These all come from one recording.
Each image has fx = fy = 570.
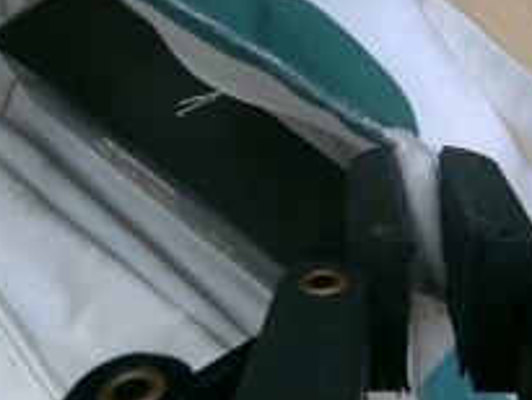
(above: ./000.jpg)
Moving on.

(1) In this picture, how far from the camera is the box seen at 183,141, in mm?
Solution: Judging by eye, the box seen at 183,141 is 229mm from the camera.
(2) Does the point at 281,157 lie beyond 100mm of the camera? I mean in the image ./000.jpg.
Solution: Yes.
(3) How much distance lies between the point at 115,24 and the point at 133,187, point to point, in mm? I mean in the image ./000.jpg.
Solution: The vector from the point at 115,24 to the point at 133,187 has a length of 75mm.
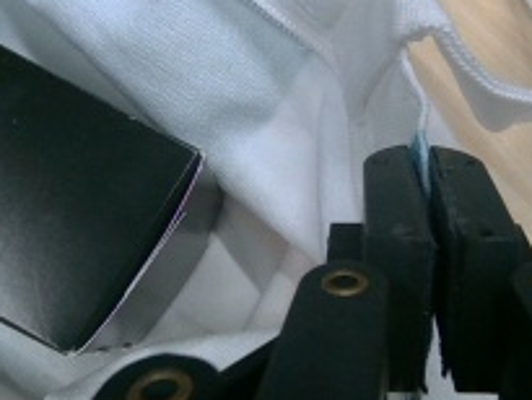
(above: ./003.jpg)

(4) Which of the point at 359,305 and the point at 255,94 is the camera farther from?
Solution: In this photo, of the point at 359,305 and the point at 255,94, the more distant one is the point at 255,94.
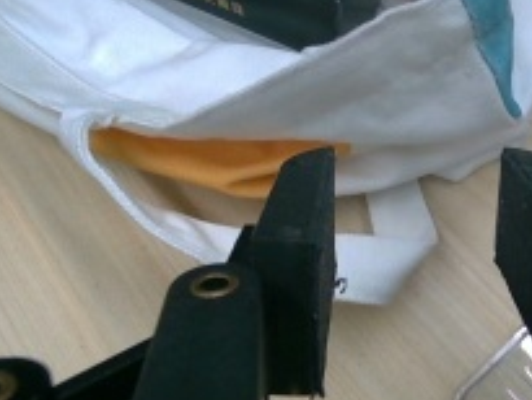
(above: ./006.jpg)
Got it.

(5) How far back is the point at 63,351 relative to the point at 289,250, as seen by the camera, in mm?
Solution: Relative to the point at 289,250, the point at 63,351 is further back by 139mm.
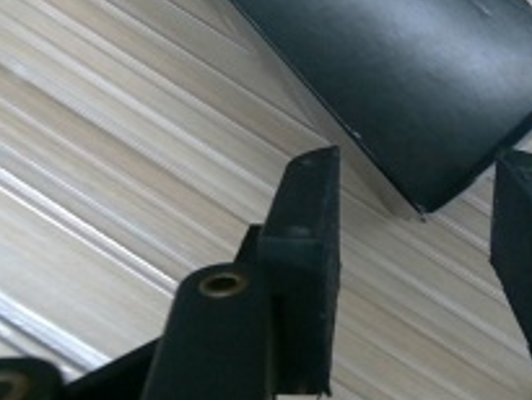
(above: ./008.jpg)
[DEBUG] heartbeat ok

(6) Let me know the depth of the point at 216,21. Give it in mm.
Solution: From the viewpoint of this photo, the point at 216,21 is 178mm away.
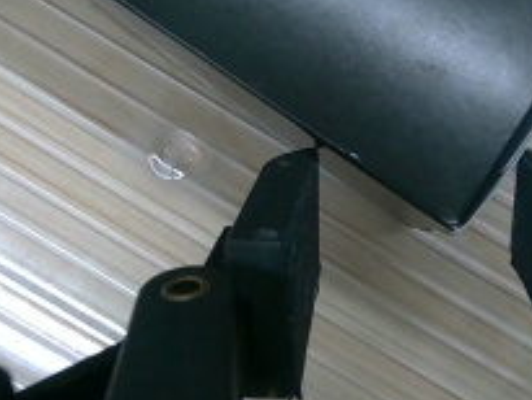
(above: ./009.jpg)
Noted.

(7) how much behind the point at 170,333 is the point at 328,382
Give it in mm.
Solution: Measured from the camera, the point at 328,382 sits behind the point at 170,333 by 86mm.
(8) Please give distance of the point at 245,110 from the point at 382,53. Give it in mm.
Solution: A string stretched from the point at 245,110 to the point at 382,53 would measure 53mm.
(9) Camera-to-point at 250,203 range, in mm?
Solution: Measured from the camera, the point at 250,203 is 83mm away.
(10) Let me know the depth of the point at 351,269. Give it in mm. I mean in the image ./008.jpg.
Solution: The point at 351,269 is at a depth of 171mm.
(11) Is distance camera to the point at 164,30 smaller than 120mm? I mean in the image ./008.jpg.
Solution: No.
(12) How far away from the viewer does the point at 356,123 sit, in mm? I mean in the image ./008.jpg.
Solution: The point at 356,123 is at a depth of 124mm.
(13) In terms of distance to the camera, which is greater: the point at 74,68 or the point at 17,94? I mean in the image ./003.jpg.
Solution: Between the point at 17,94 and the point at 74,68, the one that lies farther from the camera is the point at 74,68.
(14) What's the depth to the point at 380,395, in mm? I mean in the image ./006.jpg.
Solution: The point at 380,395 sits 194mm from the camera.
